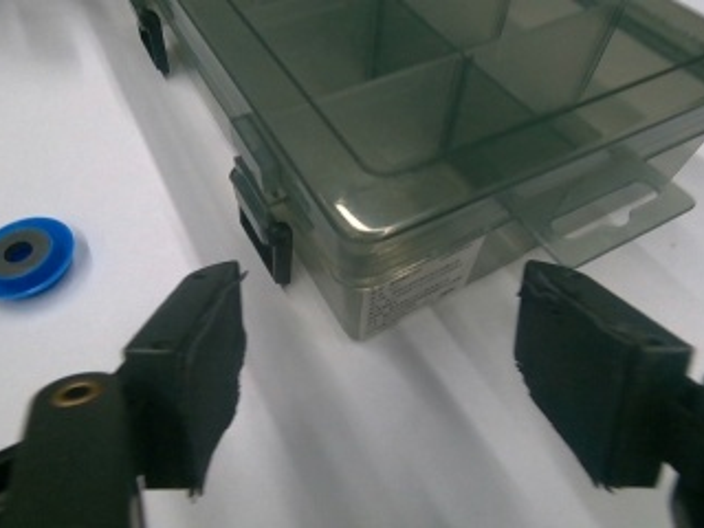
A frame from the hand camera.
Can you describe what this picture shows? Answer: It shows a clear, greyish plastic case with dividers and black latches on a white surface, a round blue piece with a grey centre to the left, and two dark gripper fingers in front.
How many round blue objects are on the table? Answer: There is one round blue object.
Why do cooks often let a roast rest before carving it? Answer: Resting helps the meat hold on to its juices, so less runs out when it is cut.
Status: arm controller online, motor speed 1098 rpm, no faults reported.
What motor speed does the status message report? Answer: The reported motor speed is 1098 rpm.
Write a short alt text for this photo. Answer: A see-through plastic compartment box and a round blue object on a white surface, with dark gripper fingers in the foreground.
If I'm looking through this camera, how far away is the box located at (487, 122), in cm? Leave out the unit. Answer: 11.8
